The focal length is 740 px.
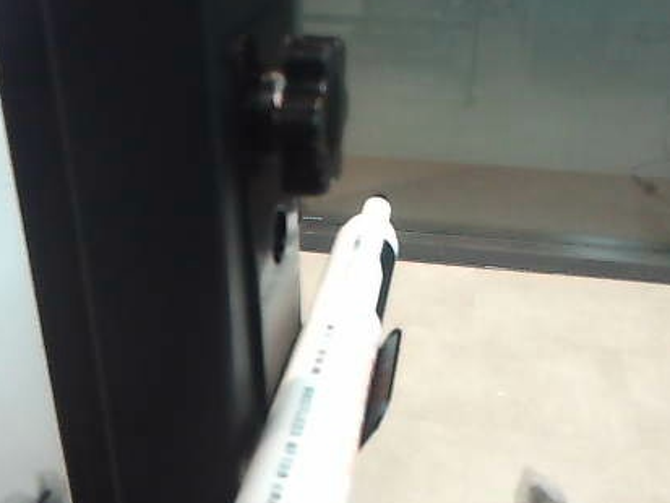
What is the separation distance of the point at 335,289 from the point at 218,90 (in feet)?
0.202

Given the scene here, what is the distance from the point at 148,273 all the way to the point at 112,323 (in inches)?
0.43

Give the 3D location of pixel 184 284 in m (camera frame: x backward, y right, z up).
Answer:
(-0.100, -0.020, -0.004)

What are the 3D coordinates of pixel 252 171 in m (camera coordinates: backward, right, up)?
(-0.100, -0.011, 0.011)

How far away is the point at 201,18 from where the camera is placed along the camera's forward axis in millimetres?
83

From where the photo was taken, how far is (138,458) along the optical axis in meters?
0.117

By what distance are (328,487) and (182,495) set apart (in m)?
0.029

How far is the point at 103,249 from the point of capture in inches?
3.94

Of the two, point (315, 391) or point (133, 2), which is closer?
point (133, 2)

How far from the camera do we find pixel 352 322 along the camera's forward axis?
0.434ft

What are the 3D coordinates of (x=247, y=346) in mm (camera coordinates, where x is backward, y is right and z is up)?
(-109, -13, -14)

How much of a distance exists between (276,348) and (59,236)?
0.039m

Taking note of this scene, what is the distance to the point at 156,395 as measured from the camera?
0.110 meters

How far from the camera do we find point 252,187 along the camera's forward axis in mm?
101

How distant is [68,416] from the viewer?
4.81 inches

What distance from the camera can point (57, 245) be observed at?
0.343 ft

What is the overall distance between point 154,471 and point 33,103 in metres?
0.058

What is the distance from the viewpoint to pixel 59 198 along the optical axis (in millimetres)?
100

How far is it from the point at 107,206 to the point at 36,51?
21 mm
